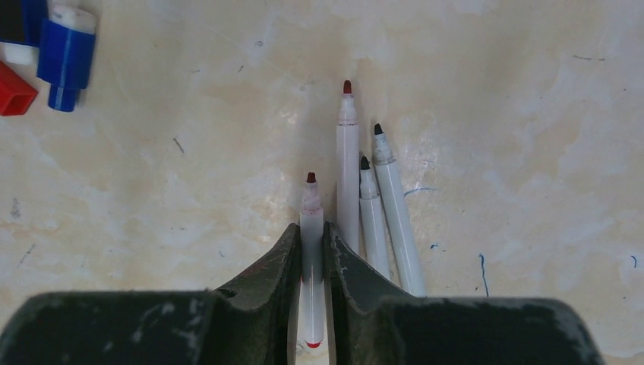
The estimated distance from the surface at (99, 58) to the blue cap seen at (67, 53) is 13 millimeters.
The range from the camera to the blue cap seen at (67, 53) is 123 millimeters.
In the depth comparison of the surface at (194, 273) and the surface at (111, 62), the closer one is the surface at (111, 62).
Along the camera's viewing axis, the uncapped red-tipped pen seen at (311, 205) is 138 millimeters out.
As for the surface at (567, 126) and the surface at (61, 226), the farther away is the surface at (61, 226).
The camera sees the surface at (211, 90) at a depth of 137 millimeters.
